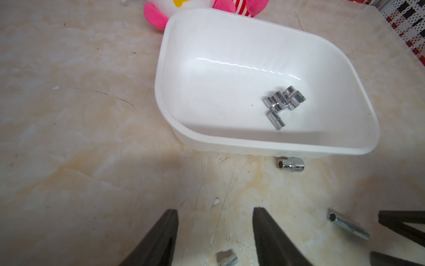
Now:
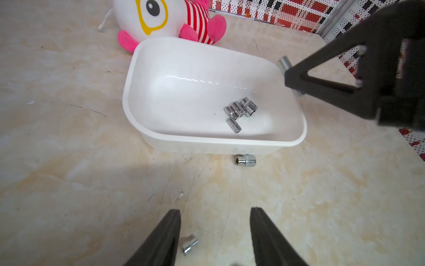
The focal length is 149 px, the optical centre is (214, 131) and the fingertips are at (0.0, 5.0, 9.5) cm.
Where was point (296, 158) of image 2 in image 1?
[349, 163]
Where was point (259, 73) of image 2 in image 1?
[310, 55]
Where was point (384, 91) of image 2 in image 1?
out of view
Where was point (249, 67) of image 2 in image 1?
[299, 47]
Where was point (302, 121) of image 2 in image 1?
[373, 123]
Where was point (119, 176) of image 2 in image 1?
[149, 175]
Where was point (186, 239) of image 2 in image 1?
[223, 254]
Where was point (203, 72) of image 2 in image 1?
[241, 53]
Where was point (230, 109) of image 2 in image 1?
[272, 100]
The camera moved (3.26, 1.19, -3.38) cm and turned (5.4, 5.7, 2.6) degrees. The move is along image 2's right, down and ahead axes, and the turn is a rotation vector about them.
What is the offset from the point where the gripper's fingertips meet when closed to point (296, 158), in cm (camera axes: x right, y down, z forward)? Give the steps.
In image 1: (349, 163)
Lens distortion: small
Without the rotation = (349, 163) rotated by (-5.4, -5.7, -2.6) degrees = (328, 169)
Parallax in x = 328 - 296 = 32 px
Pixels from centre = 328 - 214 = 114 px
Depth = (focal length · move right - pixels from centre · move ahead) / parallax = (149 · 3.26 - 114 · (-3.38)) / 32 = (485.74 - (-385.32)) / 32 = 871.06 / 32 = 27.2 cm
Right of the camera ≈ 14.9 cm
Down from the camera ≈ 4.7 cm
Offset = (right, down, depth) - fingertips = (14.9, 4.7, 27.2) - (0.0, 5.0, 9.5) = (14.9, -0.3, 17.7) cm
Is that point where the fingertips would close? no
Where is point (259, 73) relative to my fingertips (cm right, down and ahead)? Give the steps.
In image 1: (310, 55)
Lens distortion: small
Without the rotation = (310, 55) rotated by (-5.4, -5.7, -2.6) degrees = (284, 72)
Parallax in x = 284 - 259 = 25 px
Pixels from centre = 284 - 214 = 70 px
Depth = (focal length · move right - pixels from centre · move ahead) / parallax = (149 · 3.26 - 70 · (-3.38)) / 25 = (485.74 - (-236.6)) / 25 = 722.34 / 25 = 28.9 cm
Right of the camera ≈ 8.6 cm
Down from the camera ≈ -10.6 cm
Offset = (right, down, depth) - fingertips = (8.6, -10.6, 28.9) - (0.0, 5.0, 9.5) = (8.6, -15.6, 19.4) cm
Is that point where the fingertips would close? no
